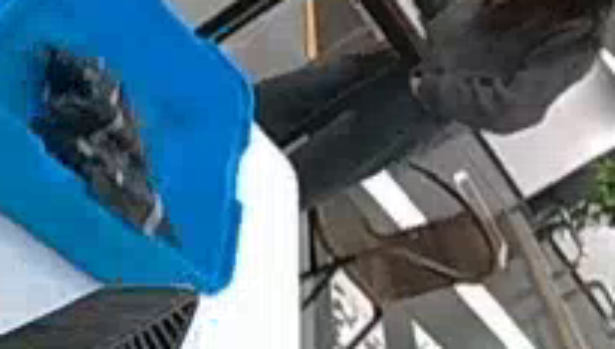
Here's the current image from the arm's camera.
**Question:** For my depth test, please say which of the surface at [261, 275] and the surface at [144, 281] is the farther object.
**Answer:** surface at [261, 275]

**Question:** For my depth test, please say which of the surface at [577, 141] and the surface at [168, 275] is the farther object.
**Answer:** surface at [577, 141]

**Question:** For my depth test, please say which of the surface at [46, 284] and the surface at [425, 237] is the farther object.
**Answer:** surface at [425, 237]

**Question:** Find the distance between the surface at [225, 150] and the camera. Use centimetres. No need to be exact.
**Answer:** 64

